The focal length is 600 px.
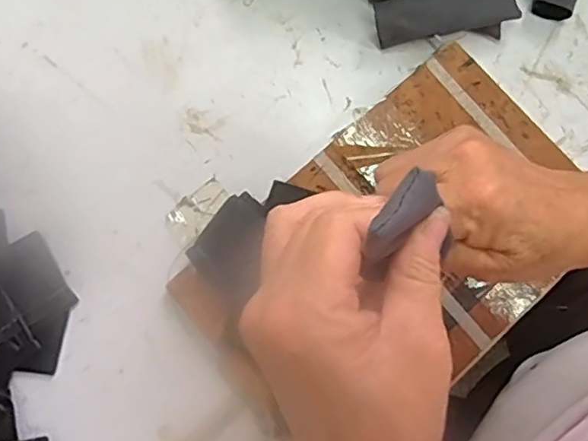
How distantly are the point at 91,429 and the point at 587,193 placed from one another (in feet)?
1.19

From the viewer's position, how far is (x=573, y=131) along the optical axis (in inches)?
16.41

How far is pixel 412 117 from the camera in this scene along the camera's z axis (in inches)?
16.64

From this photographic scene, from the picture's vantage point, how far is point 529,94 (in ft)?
1.39

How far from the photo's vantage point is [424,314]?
20.3 cm

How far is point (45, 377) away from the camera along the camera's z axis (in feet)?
1.50

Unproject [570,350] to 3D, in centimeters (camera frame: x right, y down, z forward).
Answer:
(19.4, 9.0, 40.6)

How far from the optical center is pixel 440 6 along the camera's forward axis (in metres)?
0.41

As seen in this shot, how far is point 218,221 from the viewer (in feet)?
1.41

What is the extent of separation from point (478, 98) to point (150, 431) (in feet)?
1.07

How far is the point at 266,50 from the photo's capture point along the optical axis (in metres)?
0.45

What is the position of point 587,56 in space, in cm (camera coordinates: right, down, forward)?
(22.6, -12.6, 42.0)

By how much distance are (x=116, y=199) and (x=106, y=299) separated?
70 millimetres

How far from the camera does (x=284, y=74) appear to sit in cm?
45.0

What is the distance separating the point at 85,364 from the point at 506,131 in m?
0.34

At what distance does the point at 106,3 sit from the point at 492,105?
1.009ft

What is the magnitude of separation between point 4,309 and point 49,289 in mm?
29

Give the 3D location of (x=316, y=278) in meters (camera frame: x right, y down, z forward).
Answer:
(0.009, 0.017, 0.193)
